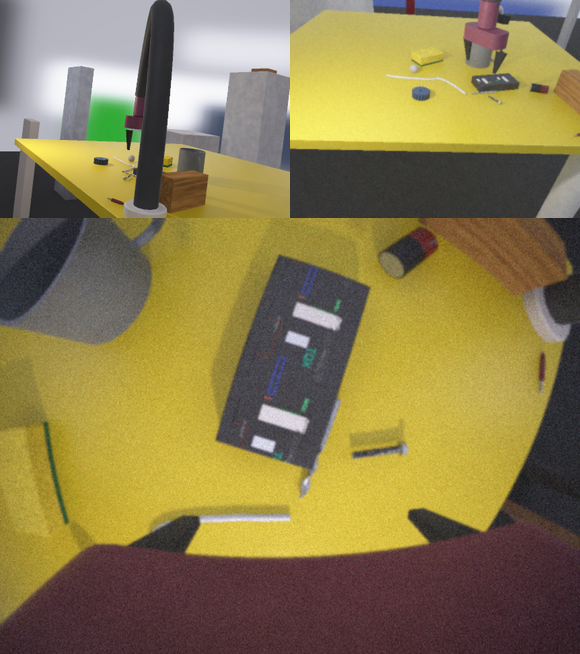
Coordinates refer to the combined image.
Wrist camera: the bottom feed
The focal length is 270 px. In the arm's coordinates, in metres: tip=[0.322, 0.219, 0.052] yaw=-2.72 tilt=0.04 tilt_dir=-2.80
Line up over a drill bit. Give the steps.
Drill bit: at (307, 480)
Going straight down, the gripper lands at: (292, 470)
Offset right in the picture: about 0.010 m
Offset up in the picture: about -0.007 m
Picture right, in the arm's axes = (cos(yaw), sin(yaw)) = (cos(-2.72), sin(-2.72)) = (-0.912, -0.409)
Picture up, in the arm's axes = (-sin(yaw), cos(yaw)) = (0.409, -0.912)
Move = offset right * picture right + offset up * picture up = 0.010 * (-0.912, -0.409) + (-0.007) * (0.409, -0.912) = (-0.012, 0.002) m
Goal = tip + move = (0.322, 0.219) + (-0.012, 0.002) = (0.310, 0.221) m
Length of the move = sqrt((-0.012)^2 + 0.002^2) = 0.012 m
Lined up before the move (within 0.02 m)? 0.012 < 0.02, so yes
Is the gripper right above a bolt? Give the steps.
Bolt: at (374, 452)
Going straight down, the gripper lands at: (292, 470)
Offset right in the picture: about 0.060 m
Offset up in the picture: about 0.014 m
Picture right, in the arm's axes = (cos(yaw), sin(yaw)) = (cos(-2.72), sin(-2.72)) = (-0.912, -0.409)
Picture up, in the arm's axes = (-sin(yaw), cos(yaw)) = (0.409, -0.912)
Move = offset right * picture right + offset up * picture up = 0.060 * (-0.912, -0.409) + 0.014 * (0.409, -0.912) = (-0.049, -0.037) m
Goal = tip + move = (0.322, 0.219) + (-0.049, -0.037) = (0.273, 0.182) m
Length of the move = sqrt((-0.049)^2 + (-0.037)^2) = 0.061 m
Lined up (within 0.02 m)? 0.061 >= 0.02, so no
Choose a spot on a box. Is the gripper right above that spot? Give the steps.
Box: at (292, 362)
Going straight down, the gripper lands at: (292, 470)
Offset right in the picture: about -0.001 m
Offset up in the picture: about 0.075 m
Picture right, in the arm's axes = (cos(yaw), sin(yaw)) = (cos(-2.72), sin(-2.72)) = (-0.912, -0.409)
Picture up, in the arm's axes = (-sin(yaw), cos(yaw)) = (0.409, -0.912)
Move = offset right * picture right + offset up * picture up = -0.001 * (-0.912, -0.409) + 0.075 * (0.409, -0.912) = (0.032, -0.068) m
Goal = tip + move = (0.322, 0.219) + (0.032, -0.068) = (0.354, 0.151) m
Length of the move = sqrt(0.032^2 + (-0.068)^2) = 0.075 m
Lined up (within 0.02 m)? 0.075 >= 0.02, so no
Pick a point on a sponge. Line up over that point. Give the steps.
Sponge: at (31, 479)
Going straight down, the gripper lands at: (292, 470)
Offset right in the picture: about -0.224 m
Offset up in the picture: about -0.003 m
Picture right, in the arm's axes = (cos(yaw), sin(yaw)) = (cos(-2.72), sin(-2.72)) = (-0.912, -0.409)
Picture up, in the arm's axes = (-sin(yaw), cos(yaw)) = (0.409, -0.912)
Move = offset right * picture right + offset up * picture up = -0.224 * (-0.912, -0.409) + (-0.003) * (0.409, -0.912) = (0.203, 0.094) m
Goal = tip + move = (0.322, 0.219) + (0.203, 0.094) = (0.525, 0.313) m
Length of the move = sqrt(0.203^2 + 0.094^2) = 0.224 m
Lined up before the move (within 0.02 m)? 0.224 >= 0.02, so no
